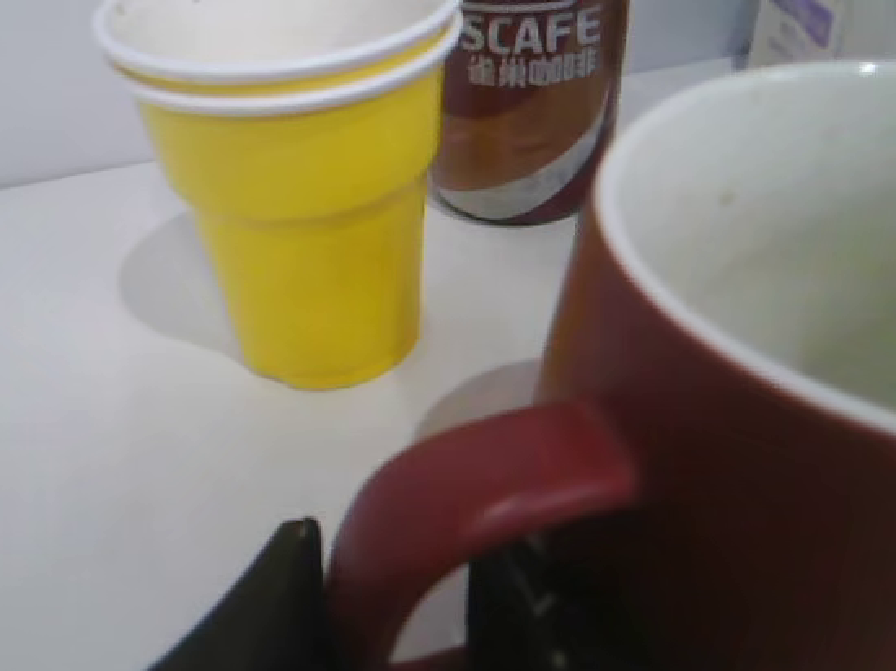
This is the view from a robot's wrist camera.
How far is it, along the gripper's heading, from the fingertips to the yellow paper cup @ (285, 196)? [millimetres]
53 millimeters
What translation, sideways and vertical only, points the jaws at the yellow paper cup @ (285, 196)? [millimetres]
20 millimeters to the left, 51 millimeters up
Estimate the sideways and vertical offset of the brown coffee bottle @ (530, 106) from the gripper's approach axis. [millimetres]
38 millimeters to the right, 63 millimeters up
